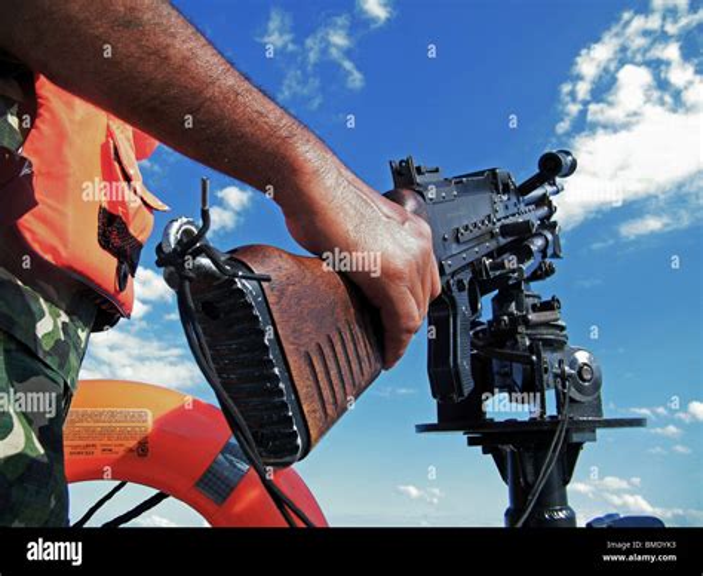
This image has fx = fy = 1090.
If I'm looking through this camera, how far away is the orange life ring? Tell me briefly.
59.3 inches or so.

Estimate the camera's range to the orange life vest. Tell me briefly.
40.6 inches, roughly.

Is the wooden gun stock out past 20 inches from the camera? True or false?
True.

